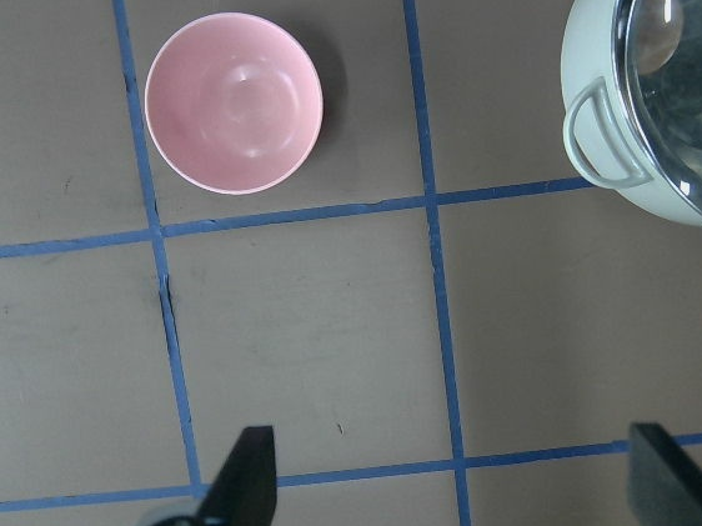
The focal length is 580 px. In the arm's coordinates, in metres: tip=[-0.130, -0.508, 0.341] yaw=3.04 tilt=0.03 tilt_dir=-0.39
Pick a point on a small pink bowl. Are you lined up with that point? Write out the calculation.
Small pink bowl: at (231, 91)
Spot straight below the gripper: (429, 259)
Error right in the picture ~ -0.163 m
Error up in the picture ~ 0.142 m
Picture right, in the arm's axes = (cos(yaw), sin(yaw)) = (cos(3.04), sin(3.04)) = (-0.995, 0.101)
Picture up, in the arm's axes = (-sin(yaw), cos(yaw)) = (-0.101, -0.995)
Move = error right * picture right + error up * picture up = -0.163 * (-0.995, 0.101) + 0.142 * (-0.101, -0.995) = (0.148, -0.158) m
Target = tip + move = (-0.130, -0.508) + (0.148, -0.158) = (0.018, -0.666) m
Distance to move = sqrt(0.148**2 + (-0.158)**2) = 0.216 m
Lined up (within 0.02 m)? 0.216 >= 0.02, so no
